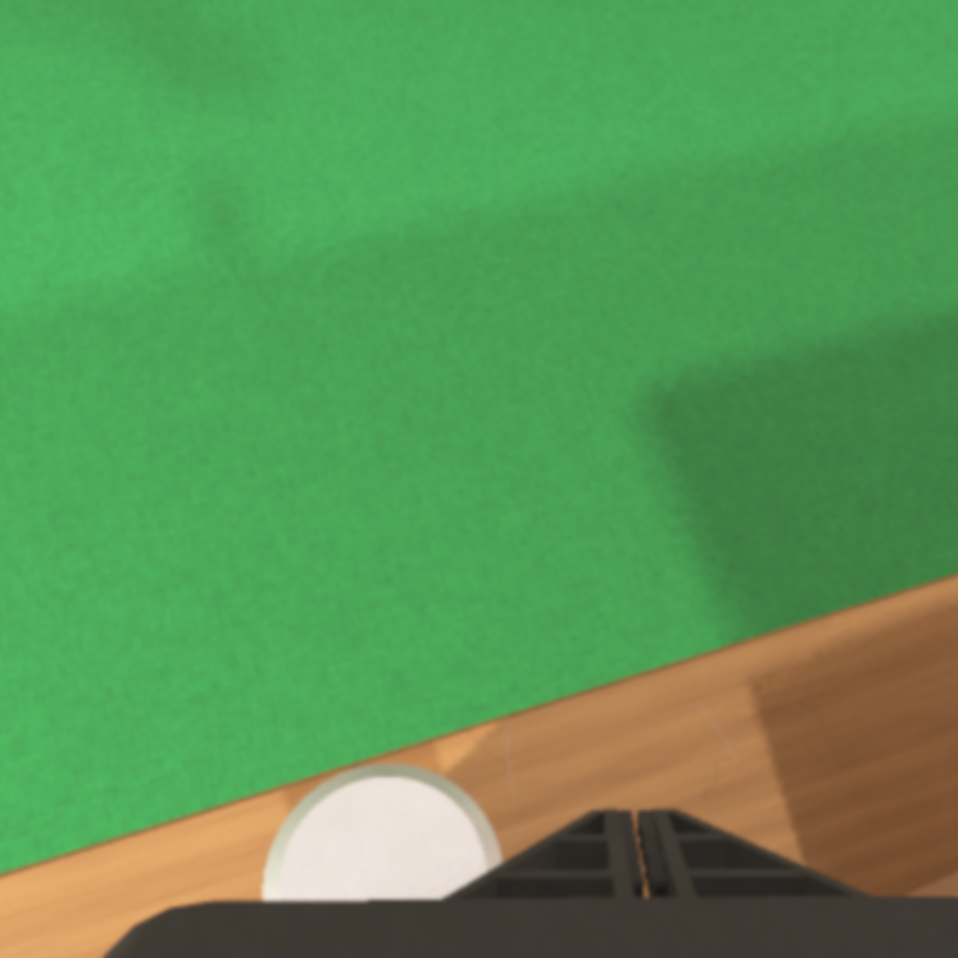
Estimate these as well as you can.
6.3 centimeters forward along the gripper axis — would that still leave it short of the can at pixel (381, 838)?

Yes.

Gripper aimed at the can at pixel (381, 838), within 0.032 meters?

No.

